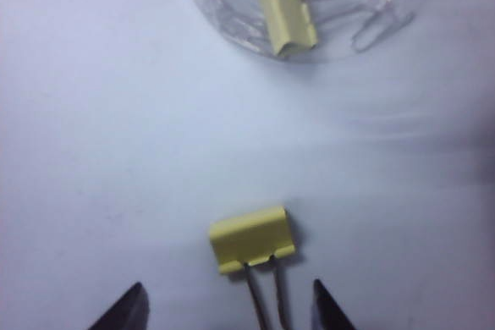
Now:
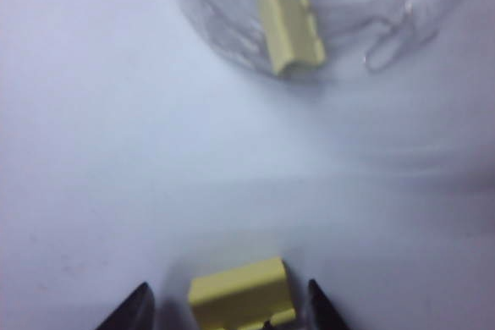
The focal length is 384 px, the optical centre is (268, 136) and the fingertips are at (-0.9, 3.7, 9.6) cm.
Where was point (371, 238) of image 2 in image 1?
[359, 190]
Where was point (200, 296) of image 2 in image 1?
[217, 232]
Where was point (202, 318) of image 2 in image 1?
[220, 251]
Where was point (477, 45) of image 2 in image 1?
[450, 27]
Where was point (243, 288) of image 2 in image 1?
[251, 225]
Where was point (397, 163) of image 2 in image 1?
[381, 129]
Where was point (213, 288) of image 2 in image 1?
[228, 226]
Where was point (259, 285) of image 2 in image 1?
[264, 223]
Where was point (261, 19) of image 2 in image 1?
[262, 9]
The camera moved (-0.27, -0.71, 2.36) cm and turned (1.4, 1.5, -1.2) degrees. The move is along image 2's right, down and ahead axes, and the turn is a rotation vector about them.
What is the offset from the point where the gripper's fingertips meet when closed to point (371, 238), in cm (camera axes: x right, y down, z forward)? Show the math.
Same point in image 1: (359, 190)
Lens distortion: small
With the camera's turn undone = (359, 190) rotated by (-1.4, -1.5, 1.2) degrees = (348, 201)
Shift in y = 201 - 238 = -37 px
Pixels from centre = 201 - 136 = 65 px
Depth = (focal length · move down - pixels from centre · move ahead) / shift = (384 · (-0.71) - 65 · 2.36) / (-37) = (-272.64 - 153.4) / (-37) = -426.04 / (-37) = 11.5 cm
Right of the camera = (x - centre x) · depth / focal length = (371 - 268) · 11.5 / 384 = 3.1 cm
Down from the camera = (y - centre y) · depth / focal length = (238 - 136) · 11.5 / 384 = 3.1 cm
From the fingertips = (right, down, depth) - fingertips = (3.1, 3.1, 11.5) - (-0.9, 3.7, 9.6) = (4.0, -0.6, 1.9) cm
Is that point where the fingertips would close? no
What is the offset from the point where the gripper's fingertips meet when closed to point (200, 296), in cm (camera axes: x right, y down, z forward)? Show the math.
Same point in image 1: (217, 232)
Lens distortion: small
With the camera's turn undone = (217, 232) rotated by (-1.4, -1.5, 1.2) degrees = (204, 241)
Shift in y = 241 - 296 = -55 px
Pixels from centre = 241 - 136 = 105 px
Depth = (focal length · move down - pixels from centre · move ahead) / shift = (384 · (-0.71) - 105 · 2.36) / (-55) = (-272.64 - 247.8) / (-55) = -520.44 / (-55) = 9.5 cm
Right of the camera = (x - centre x) · depth / focal length = (200 - 268) · 9.5 / 384 = -1.7 cm
Down from the camera = (y - centre y) · depth / focal length = (296 - 136) · 9.5 / 384 = 4.0 cm
From the fingertips = (right, down, depth) - fingertips = (-1.7, 4.0, 9.5) - (-0.9, 3.7, 9.6) = (-0.8, 0.3, -0.1) cm
Is that point where the fingertips would close? yes
